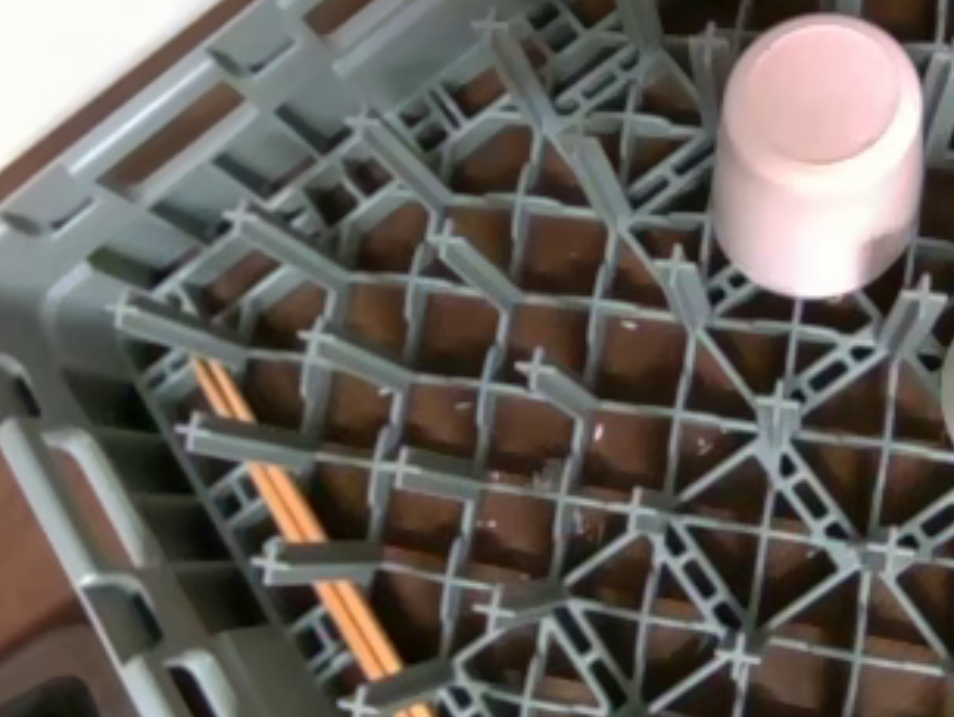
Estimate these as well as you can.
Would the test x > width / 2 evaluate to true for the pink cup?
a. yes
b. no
a

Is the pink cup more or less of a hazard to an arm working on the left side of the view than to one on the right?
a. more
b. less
b

